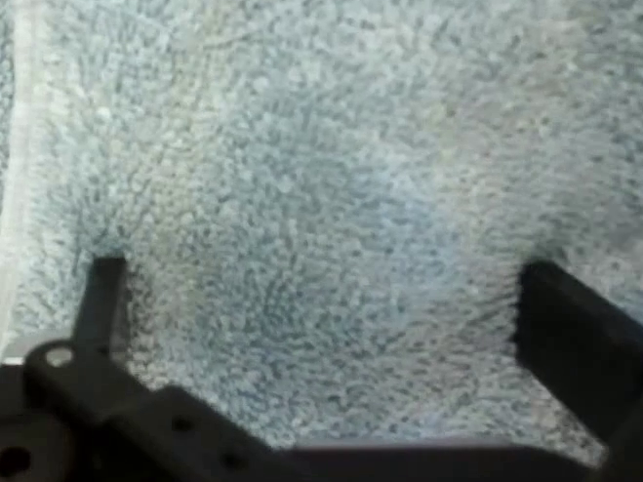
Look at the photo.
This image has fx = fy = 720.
If you measured straight from the spot at (434, 341) to the towel at (310, 98) with a ruler, what would you get? Use a full sentence.

The vector from the spot at (434, 341) to the towel at (310, 98) has a length of 6.4 centimetres.

Which is closer to where the photo was taken from, the spot at (434, 341) or the towel at (310, 98)? Use a full sentence.

In the depth comparison of the spot at (434, 341) and the towel at (310, 98), the closer one is the towel at (310, 98).

Camera-to-spot at (483, 410) range? Use a full sentence.

The camera depth at the spot at (483, 410) is 17.9 centimetres.

Is the spot at (82, 96) set back farther from the camera than the spot at (641, 244)?

no

With the spot at (609, 324) as zero, what's the depth of the spot at (177, 248)? Use a full sentence.

The difference in camera distance, the spot at (177, 248) minus the spot at (609, 324), is 2.2 centimetres.

Camera-to-spot at (243, 104) range? Use a full sentence.

Seen from the camera, the spot at (243, 104) lies at a depth of 14.9 centimetres.

